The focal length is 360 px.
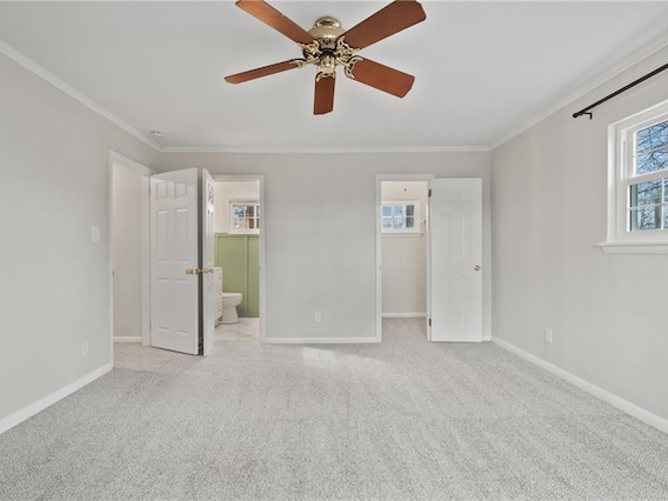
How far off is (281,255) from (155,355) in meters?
1.76

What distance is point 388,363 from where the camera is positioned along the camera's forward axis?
11.6 feet

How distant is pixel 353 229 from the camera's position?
174 inches

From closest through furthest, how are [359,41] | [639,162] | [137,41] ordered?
[359,41], [137,41], [639,162]

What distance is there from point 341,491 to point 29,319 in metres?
2.31

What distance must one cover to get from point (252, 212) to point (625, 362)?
500cm

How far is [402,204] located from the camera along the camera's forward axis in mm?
6128

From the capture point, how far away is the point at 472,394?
2797 millimetres

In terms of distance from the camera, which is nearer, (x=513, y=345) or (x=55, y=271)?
(x=55, y=271)

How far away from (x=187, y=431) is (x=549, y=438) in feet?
7.19

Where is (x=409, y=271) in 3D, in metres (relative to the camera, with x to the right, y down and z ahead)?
(1.27, 0.35, 6.03)

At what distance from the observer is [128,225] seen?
4.15m

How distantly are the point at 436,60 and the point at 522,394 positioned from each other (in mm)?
2532

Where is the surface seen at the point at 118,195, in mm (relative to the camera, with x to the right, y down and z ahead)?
(-2600, -657, 4165)

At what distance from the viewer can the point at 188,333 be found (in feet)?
12.4

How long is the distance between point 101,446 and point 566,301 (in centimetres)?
357

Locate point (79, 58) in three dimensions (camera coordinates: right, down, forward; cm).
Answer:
(-168, -127, 227)

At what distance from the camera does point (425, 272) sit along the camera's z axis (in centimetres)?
604

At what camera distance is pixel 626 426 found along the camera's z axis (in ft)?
7.60

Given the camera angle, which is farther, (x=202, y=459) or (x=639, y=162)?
(x=639, y=162)

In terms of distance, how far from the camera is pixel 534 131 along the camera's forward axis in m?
3.54

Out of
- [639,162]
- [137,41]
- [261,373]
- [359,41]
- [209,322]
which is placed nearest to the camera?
[359,41]

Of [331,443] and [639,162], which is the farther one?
[639,162]
